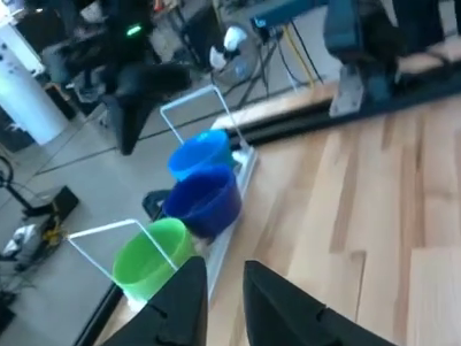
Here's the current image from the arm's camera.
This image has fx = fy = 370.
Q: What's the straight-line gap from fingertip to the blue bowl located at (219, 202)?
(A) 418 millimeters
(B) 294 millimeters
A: A
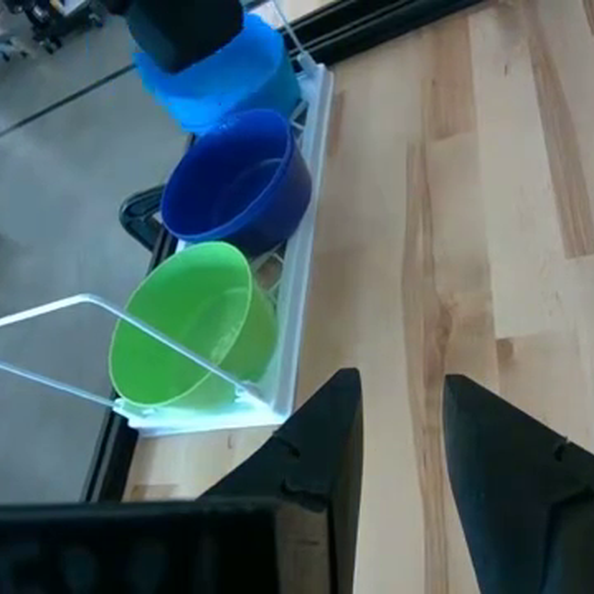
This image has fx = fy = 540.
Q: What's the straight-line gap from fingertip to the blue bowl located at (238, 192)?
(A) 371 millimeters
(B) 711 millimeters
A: A
